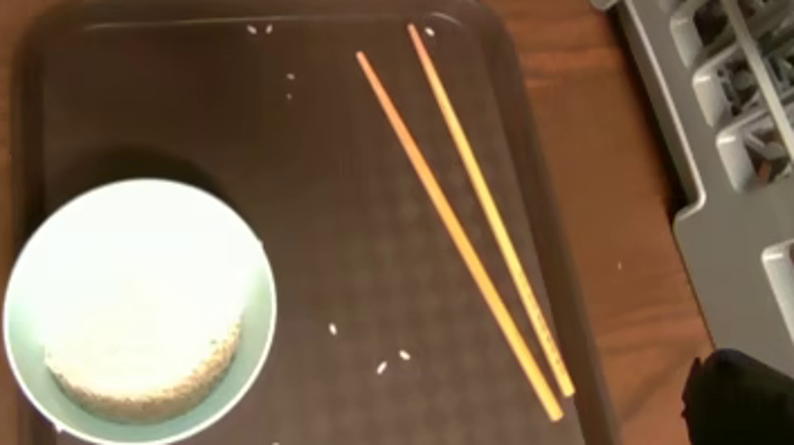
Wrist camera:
Which way, and how far, should the hand shift sideways to be centered on the brown serving tray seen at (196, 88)? No need to be exact.
Answer: 3 inches to the left.
tool tip to the light-blue cup seen at (147, 221), distance please
No need to be exact.
Answer: About 11 inches.
Estimate how much forward motion is left before the fingertips come level with the brown serving tray. No need to be exact.
Answer: About 13 inches.
